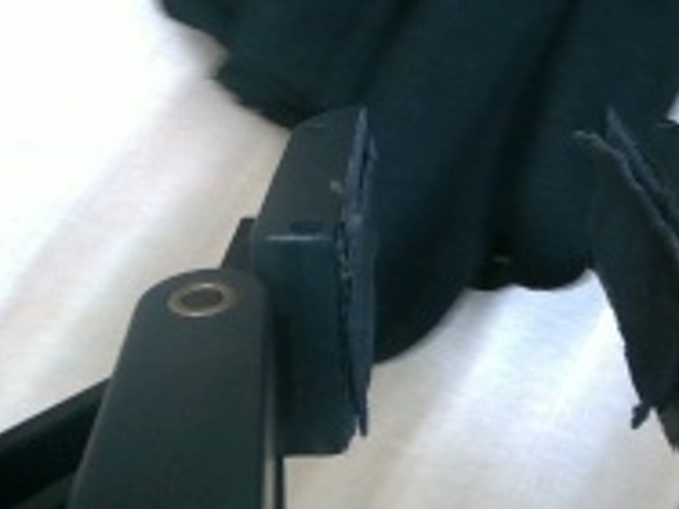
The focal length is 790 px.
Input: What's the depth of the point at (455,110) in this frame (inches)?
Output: 5.8 in
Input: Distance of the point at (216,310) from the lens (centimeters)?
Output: 7.7 cm
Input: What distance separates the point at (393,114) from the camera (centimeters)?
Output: 14.9 cm
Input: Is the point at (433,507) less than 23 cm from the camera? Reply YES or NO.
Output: YES
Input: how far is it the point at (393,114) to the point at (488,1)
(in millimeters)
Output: 31 mm
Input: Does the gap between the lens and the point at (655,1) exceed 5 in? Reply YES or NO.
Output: YES
